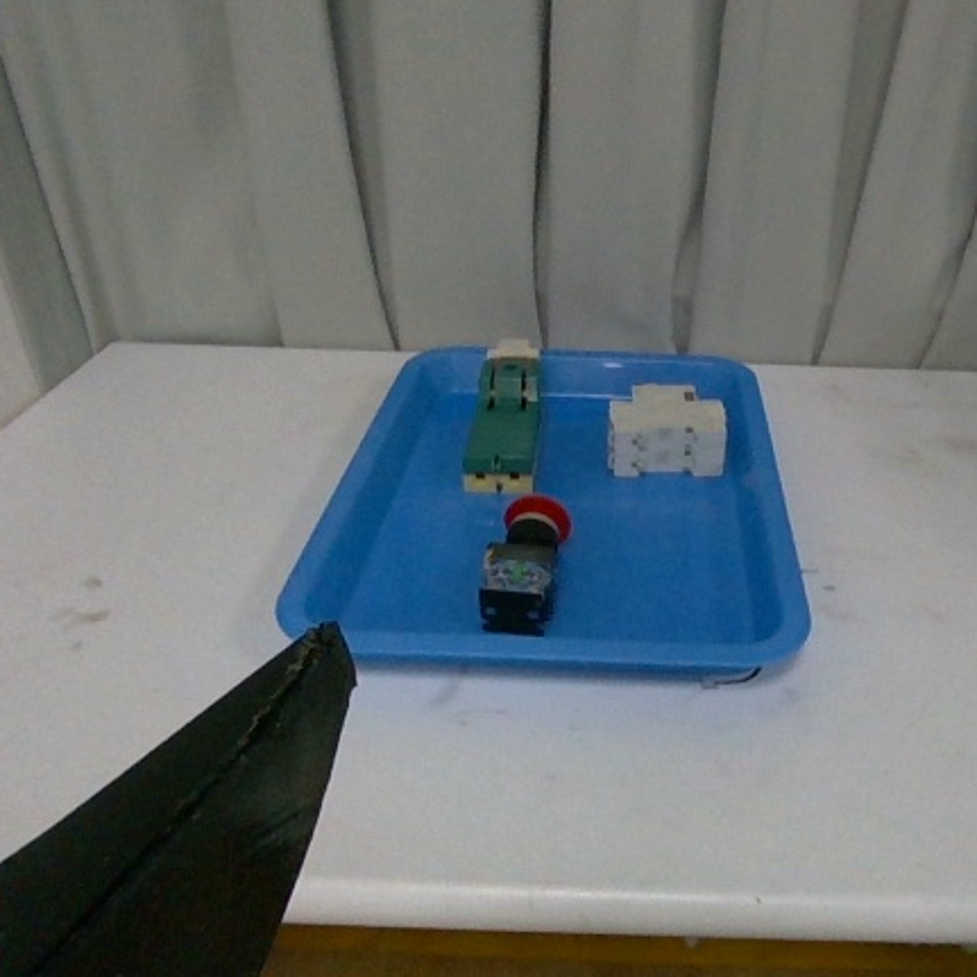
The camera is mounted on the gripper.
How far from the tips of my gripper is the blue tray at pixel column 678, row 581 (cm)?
The gap is 42 centimeters.
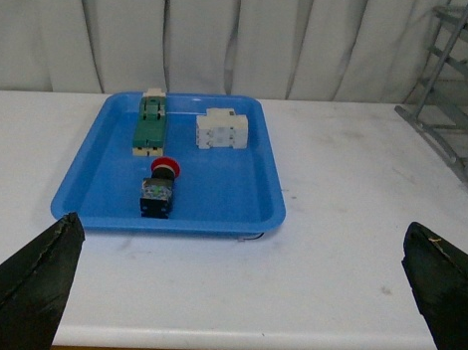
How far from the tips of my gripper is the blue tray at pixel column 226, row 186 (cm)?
The gap is 43 centimeters.
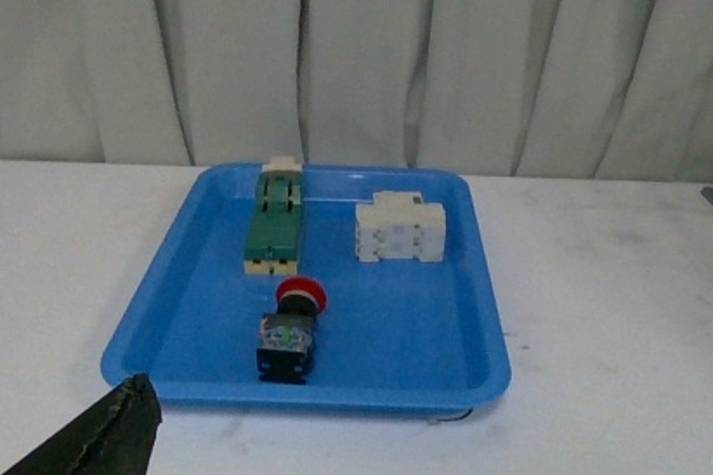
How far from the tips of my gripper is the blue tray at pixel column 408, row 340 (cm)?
The gap is 42 centimeters.
